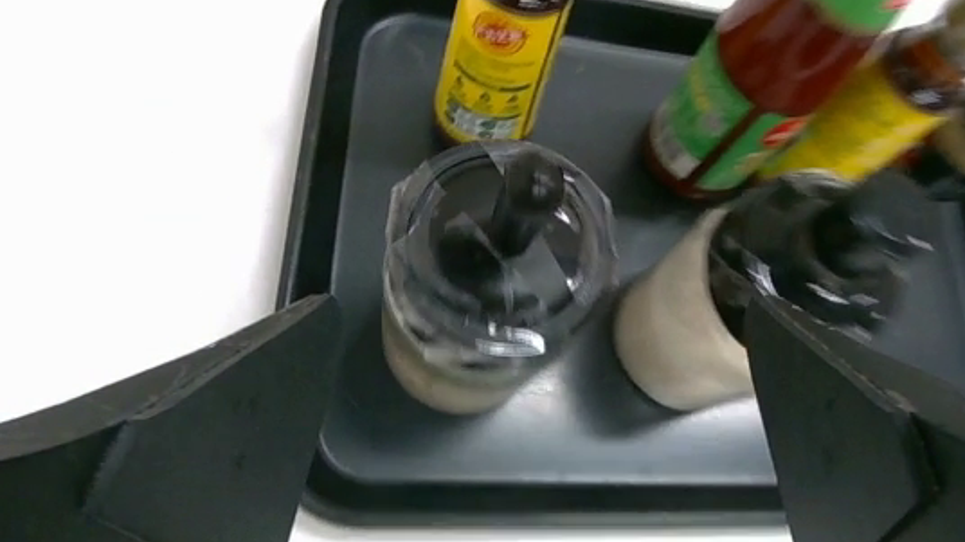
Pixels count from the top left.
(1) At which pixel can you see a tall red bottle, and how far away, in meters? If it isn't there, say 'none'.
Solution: (793, 9), 0.228 metres
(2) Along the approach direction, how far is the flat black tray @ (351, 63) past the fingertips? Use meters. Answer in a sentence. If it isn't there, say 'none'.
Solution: In the pointing direction, the distance still to close between the jaws and the flat black tray @ (351, 63) is 0.175 metres.
